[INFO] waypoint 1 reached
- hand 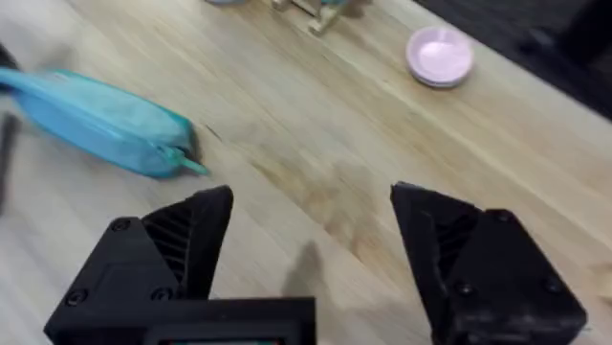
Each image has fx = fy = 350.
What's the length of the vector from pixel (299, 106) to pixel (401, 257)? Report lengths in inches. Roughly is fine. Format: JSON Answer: {"value_in": 8}
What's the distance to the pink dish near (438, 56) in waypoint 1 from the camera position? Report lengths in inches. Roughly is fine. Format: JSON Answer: {"value_in": 17}
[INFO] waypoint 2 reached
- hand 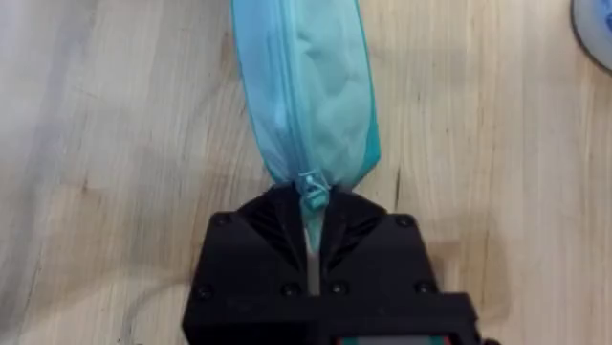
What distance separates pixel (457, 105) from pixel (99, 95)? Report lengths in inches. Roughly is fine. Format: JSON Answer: {"value_in": 10}
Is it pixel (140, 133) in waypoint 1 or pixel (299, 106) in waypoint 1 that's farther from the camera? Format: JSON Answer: {"value": "pixel (299, 106) in waypoint 1"}
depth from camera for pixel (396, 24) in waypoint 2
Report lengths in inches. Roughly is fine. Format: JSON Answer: {"value_in": 10}
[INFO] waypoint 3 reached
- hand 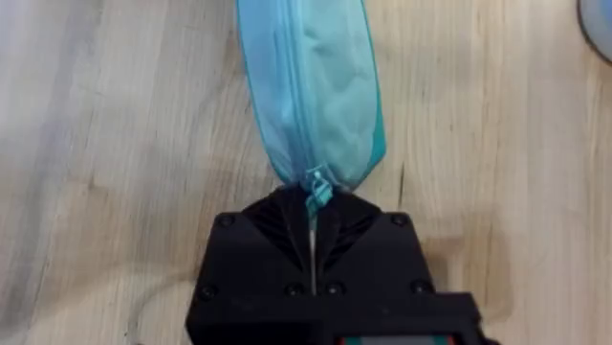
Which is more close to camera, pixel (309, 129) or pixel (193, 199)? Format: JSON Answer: {"value": "pixel (309, 129)"}
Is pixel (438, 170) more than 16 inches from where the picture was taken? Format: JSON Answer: {"value": false}
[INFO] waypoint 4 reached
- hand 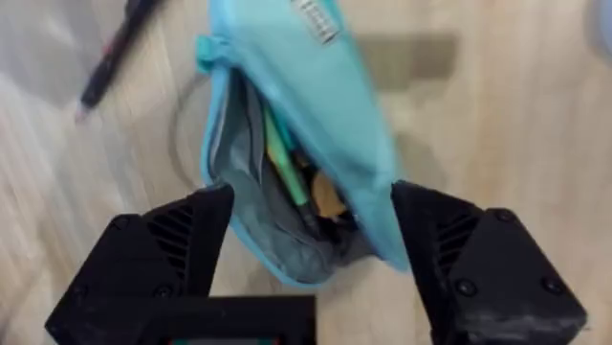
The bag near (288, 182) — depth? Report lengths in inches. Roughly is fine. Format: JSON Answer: {"value_in": 10}
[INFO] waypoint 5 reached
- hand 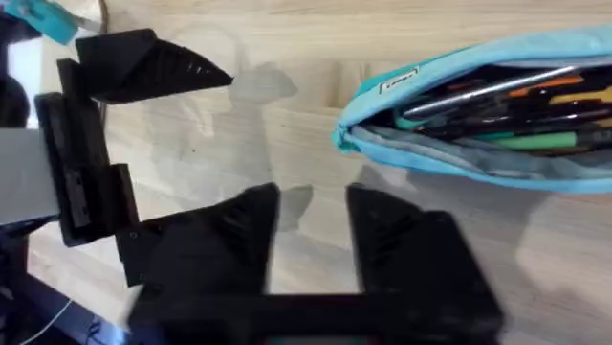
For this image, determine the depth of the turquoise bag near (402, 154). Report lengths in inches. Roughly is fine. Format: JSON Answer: {"value_in": 9}
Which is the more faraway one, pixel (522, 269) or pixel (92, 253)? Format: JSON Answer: {"value": "pixel (92, 253)"}
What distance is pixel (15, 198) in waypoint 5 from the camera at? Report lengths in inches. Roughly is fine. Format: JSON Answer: {"value_in": 8}
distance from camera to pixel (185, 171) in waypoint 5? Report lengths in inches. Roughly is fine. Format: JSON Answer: {"value_in": 18}
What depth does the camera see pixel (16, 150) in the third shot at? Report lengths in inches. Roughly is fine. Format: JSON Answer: {"value_in": 9}
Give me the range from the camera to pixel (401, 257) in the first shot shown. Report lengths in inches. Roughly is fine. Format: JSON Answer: {"value_in": 15}
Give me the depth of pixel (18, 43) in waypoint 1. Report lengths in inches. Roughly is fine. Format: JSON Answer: {"value_in": 20}
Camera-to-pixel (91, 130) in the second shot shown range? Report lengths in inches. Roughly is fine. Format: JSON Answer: {"value_in": 9}
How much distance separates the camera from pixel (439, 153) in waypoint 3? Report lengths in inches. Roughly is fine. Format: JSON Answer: {"value_in": 10}
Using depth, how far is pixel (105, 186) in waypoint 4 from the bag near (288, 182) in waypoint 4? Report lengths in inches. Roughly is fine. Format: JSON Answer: {"value_in": 6}
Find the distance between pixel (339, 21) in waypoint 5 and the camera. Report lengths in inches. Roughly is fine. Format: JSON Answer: {"value_in": 14}
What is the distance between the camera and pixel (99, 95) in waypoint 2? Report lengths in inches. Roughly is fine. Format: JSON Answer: {"value_in": 10}
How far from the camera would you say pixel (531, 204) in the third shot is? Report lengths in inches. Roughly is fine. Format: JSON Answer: {"value_in": 10}
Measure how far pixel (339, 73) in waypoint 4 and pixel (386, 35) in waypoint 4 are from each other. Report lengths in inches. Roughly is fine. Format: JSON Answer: {"value_in": 3}
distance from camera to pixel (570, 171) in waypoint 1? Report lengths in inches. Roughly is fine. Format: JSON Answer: {"value_in": 15}
